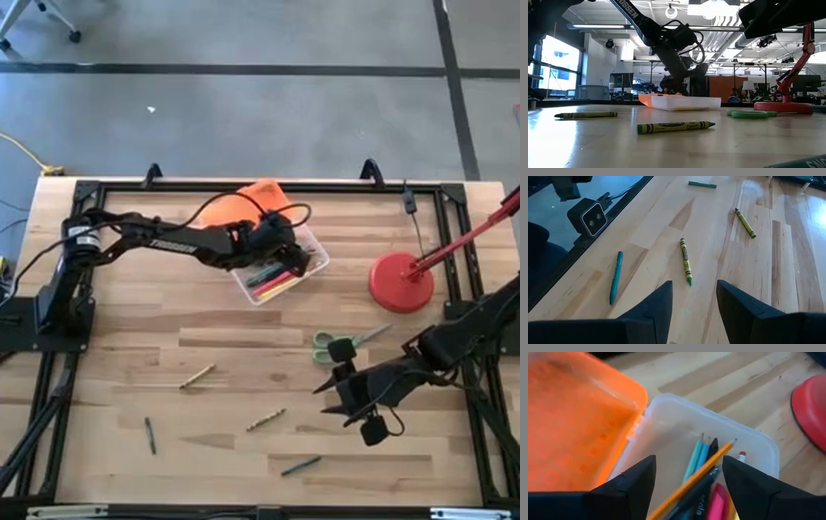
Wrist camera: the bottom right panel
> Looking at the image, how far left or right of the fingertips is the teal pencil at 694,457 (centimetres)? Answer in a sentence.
My estimate is 0.7 cm to the right.
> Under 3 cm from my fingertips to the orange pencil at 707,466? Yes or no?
No.
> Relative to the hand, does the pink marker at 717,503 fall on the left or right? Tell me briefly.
Should be right.
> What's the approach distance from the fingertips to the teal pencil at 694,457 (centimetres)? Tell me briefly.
About 5.0 cm, forward only.
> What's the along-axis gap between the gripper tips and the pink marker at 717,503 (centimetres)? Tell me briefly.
About 1.7 cm.
